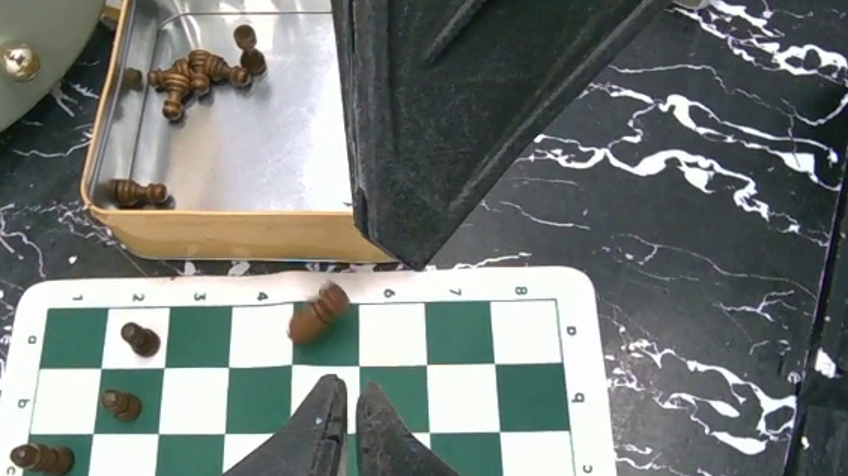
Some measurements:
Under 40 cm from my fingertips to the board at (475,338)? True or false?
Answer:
true
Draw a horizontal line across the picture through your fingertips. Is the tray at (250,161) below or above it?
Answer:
above
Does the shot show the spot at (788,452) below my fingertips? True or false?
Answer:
true
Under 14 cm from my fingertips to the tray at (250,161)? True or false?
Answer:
false
